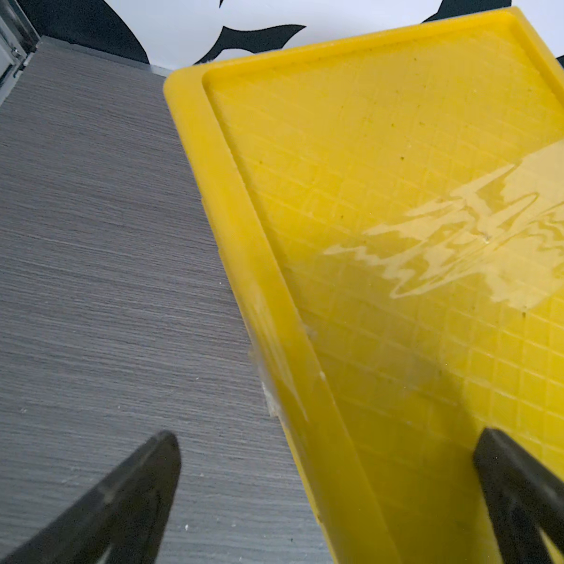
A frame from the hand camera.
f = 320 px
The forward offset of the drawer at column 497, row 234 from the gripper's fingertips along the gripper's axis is 4.9 cm.
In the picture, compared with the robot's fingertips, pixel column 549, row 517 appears lower.
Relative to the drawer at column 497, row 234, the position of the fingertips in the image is lower.
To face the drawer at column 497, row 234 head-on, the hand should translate 6.5 cm right and 4.6 cm up.
